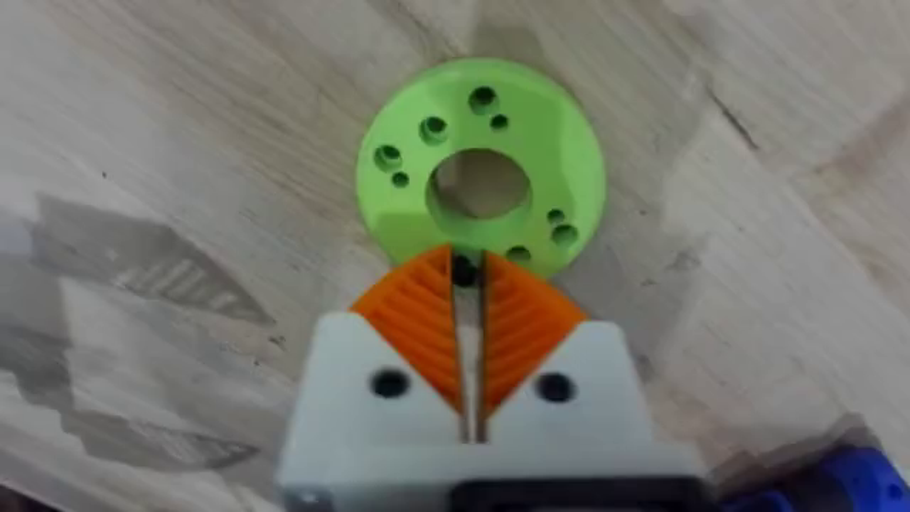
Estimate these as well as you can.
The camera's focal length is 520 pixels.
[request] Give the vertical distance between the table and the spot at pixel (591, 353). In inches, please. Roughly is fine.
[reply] 4 inches
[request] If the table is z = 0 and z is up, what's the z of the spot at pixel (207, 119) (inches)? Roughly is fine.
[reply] 0 inches
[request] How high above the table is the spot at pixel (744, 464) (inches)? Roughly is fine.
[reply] 0 inches
